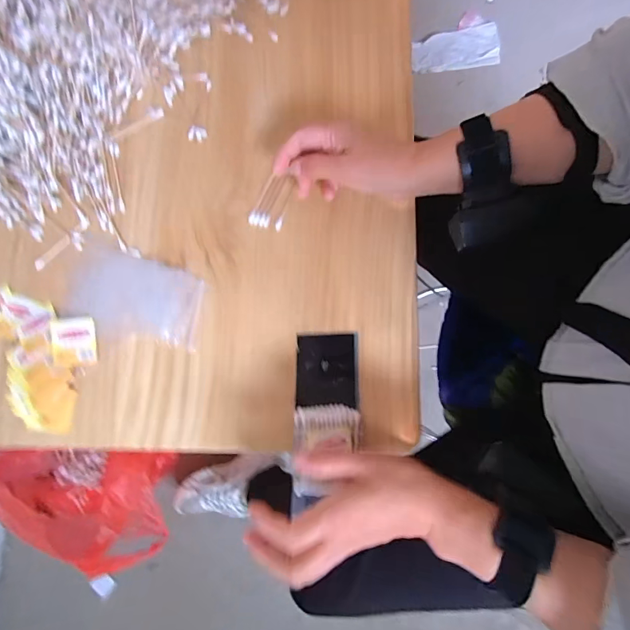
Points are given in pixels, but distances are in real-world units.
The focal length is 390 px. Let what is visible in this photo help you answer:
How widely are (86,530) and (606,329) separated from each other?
0.86 m

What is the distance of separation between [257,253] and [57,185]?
0.712 ft

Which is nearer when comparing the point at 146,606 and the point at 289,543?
the point at 289,543

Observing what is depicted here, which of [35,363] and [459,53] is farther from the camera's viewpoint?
[459,53]

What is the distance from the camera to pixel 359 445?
355 millimetres

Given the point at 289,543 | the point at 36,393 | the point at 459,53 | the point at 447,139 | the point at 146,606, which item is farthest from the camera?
the point at 146,606

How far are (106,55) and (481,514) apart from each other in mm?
540

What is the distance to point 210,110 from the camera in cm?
41.8

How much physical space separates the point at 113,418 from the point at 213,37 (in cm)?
41.6

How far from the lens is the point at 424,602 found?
399 millimetres

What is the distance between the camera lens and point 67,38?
1.276 feet

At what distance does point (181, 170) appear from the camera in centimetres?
41.0

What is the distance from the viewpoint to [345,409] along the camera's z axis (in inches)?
14.37

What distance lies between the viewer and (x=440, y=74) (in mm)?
984

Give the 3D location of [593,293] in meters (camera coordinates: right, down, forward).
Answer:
(0.237, -0.018, 0.325)

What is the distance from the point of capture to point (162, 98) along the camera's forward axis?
0.42 m

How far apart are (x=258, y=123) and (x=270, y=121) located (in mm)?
13

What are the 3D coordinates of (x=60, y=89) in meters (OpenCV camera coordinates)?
(-0.260, -0.231, 0.406)

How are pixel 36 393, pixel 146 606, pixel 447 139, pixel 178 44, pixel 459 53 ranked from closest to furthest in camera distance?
pixel 447 139 < pixel 36 393 < pixel 178 44 < pixel 459 53 < pixel 146 606

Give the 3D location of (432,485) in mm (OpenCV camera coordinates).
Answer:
(84, 122, 275)

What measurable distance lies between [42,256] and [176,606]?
142.6cm

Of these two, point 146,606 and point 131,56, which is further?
point 146,606

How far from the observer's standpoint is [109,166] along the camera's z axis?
0.41 metres
